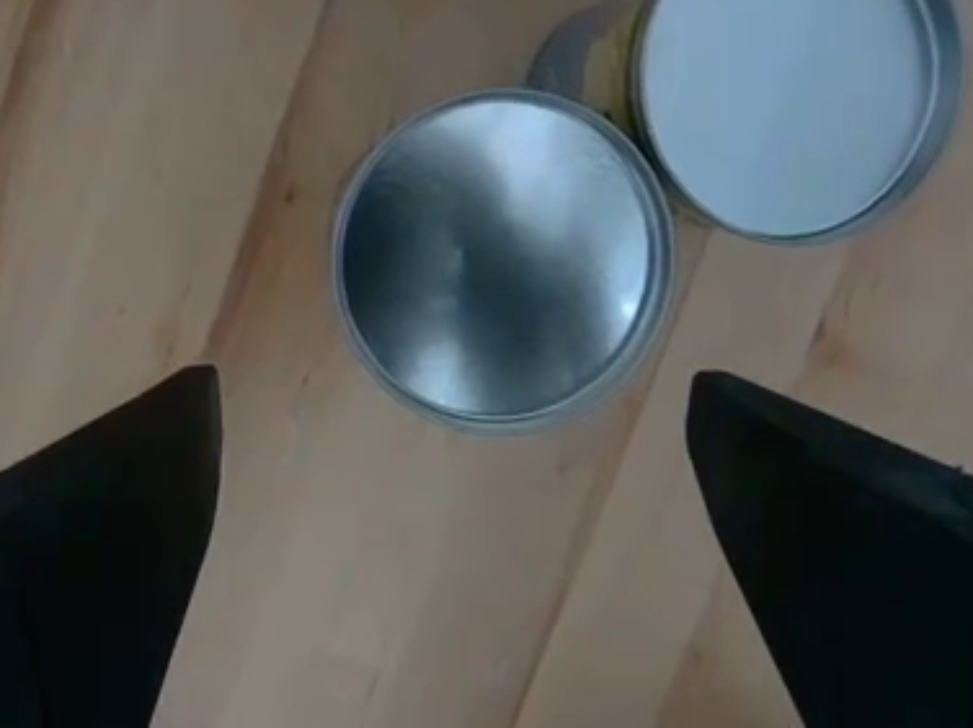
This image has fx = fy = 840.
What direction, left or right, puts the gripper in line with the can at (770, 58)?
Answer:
My answer: right.
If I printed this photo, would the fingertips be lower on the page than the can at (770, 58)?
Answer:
Yes.
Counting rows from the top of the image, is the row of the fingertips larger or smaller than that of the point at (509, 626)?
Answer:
The row number is smaller for the fingertips.
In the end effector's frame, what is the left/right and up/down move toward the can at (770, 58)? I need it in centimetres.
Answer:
The gripper should go 6.5cm right and 3.9cm up.
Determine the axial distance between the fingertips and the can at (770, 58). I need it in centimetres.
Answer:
Something like 7.5cm.
